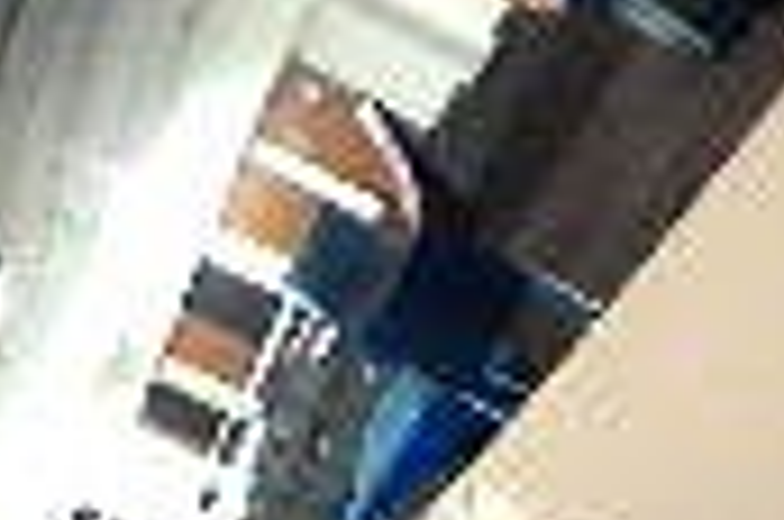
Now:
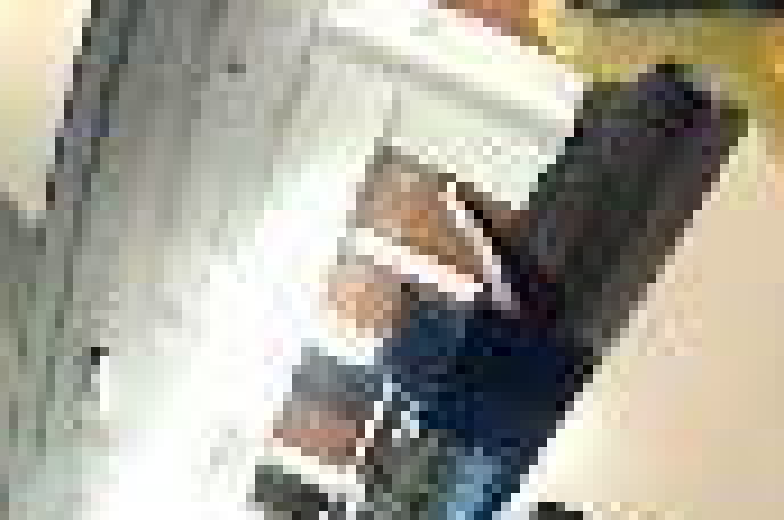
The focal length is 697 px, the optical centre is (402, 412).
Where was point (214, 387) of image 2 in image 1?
[108, 301]
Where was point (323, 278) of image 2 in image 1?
[223, 192]
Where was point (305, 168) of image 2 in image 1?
[209, 78]
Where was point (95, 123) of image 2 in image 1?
[1, 26]
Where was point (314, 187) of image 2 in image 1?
[218, 97]
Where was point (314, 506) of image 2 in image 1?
[209, 423]
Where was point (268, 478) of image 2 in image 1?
[161, 395]
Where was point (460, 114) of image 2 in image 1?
[374, 28]
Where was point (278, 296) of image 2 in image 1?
[176, 209]
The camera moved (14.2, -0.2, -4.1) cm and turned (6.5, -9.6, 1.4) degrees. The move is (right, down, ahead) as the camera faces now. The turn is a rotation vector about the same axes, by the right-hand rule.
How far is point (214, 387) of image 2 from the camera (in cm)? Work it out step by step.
In image 1: (108, 301)
Lens distortion: too large to triangulate
Depth ≈ 606.7 cm
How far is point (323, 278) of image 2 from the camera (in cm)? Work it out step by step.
In image 1: (223, 192)
Lens distortion: too large to triangulate
Depth ≈ 579.8 cm
